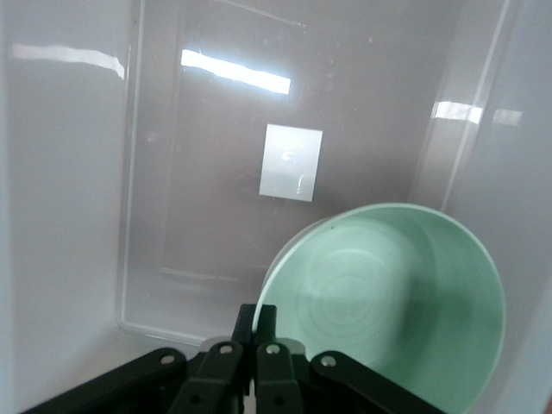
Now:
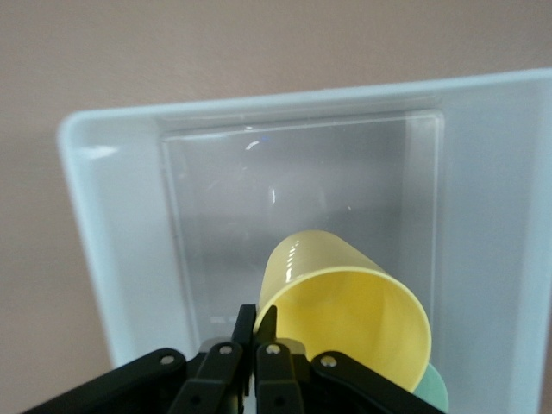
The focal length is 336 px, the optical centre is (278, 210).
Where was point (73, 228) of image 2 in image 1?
out of view
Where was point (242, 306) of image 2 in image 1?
on the gripper
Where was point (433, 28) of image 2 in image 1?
out of view
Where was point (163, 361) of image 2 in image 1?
on the gripper
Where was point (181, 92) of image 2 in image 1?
out of view
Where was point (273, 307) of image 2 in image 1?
on the gripper
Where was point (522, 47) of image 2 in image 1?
out of view
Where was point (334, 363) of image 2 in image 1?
on the gripper
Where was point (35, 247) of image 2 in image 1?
out of view
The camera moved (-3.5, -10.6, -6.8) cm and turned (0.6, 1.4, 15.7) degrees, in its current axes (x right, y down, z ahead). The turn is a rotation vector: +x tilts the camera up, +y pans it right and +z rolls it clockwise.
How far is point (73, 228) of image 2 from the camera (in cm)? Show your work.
Same point in image 1: out of view, so can't triangulate
Estimated depth ≈ 26.2 cm
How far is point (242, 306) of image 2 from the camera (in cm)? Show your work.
Same point in image 1: it moves with the camera, so can't triangulate
Estimated depth ≈ 15.9 cm
